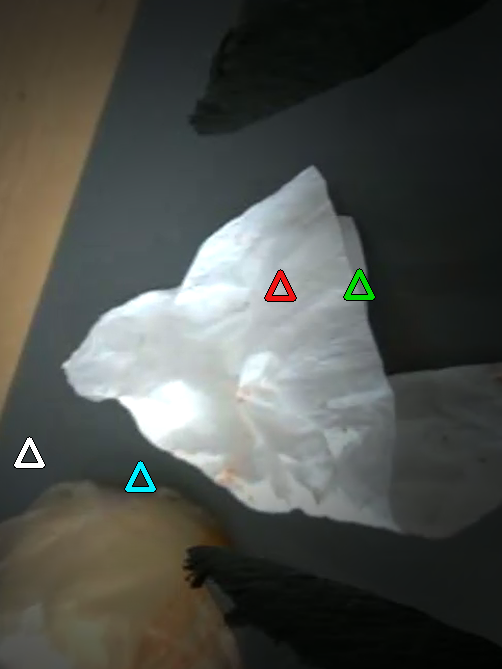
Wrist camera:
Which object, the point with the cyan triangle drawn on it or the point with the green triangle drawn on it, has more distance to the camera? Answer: The point with the cyan triangle drawn on it
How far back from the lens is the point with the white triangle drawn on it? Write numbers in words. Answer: Twenty-four centimetres
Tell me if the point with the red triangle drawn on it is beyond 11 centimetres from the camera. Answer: Yep
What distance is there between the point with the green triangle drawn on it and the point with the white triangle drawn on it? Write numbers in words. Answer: Fifteen centimetres
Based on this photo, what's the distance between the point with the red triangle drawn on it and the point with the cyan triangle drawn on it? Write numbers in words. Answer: Ten centimetres
